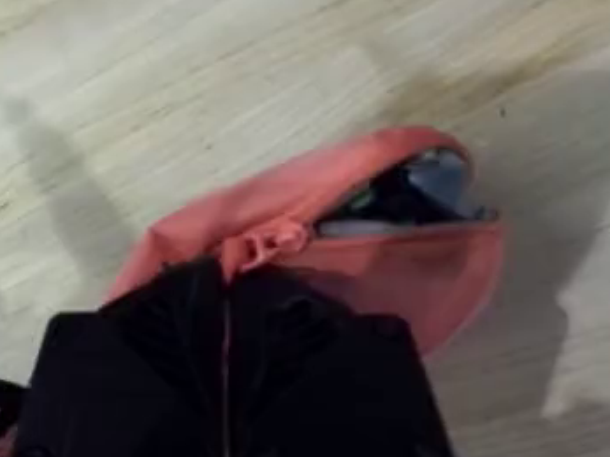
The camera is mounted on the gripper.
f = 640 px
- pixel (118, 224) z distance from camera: 302 millimetres.
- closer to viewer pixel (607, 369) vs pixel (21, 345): Pixel (607, 369).
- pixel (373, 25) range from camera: 270 millimetres.
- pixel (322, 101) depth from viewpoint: 276 millimetres.
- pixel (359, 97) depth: 273 millimetres.
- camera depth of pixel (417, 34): 267 millimetres.
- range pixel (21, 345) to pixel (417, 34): 241 millimetres.
